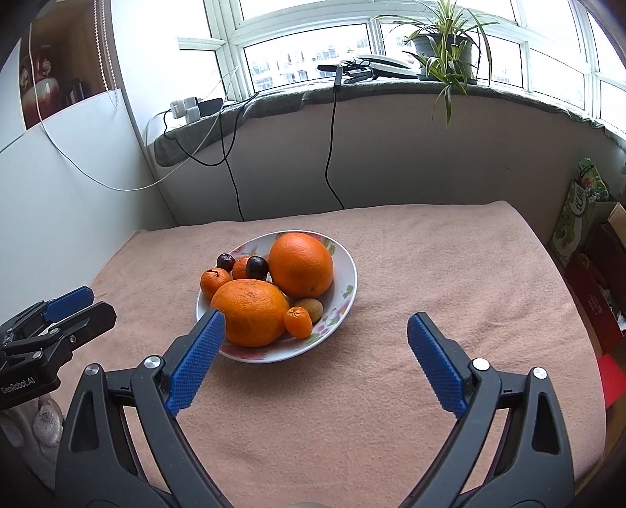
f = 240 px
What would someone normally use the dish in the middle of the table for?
Holding or serving food
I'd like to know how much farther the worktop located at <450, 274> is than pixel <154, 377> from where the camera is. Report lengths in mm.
187 millimeters
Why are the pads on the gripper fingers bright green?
The pads on the gripper fingers are actually blue, not green.
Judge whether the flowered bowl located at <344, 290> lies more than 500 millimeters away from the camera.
no
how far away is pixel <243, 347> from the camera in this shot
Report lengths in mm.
202 millimeters
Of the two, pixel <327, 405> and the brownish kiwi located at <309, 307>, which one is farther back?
the brownish kiwi located at <309, 307>
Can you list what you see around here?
I can see a plate of assorted fruit on a cloth-covered table, gripper fingers, a potted plant, some cables, windows and a few boxes.
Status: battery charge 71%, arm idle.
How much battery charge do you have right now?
The battery charge is at 71%.
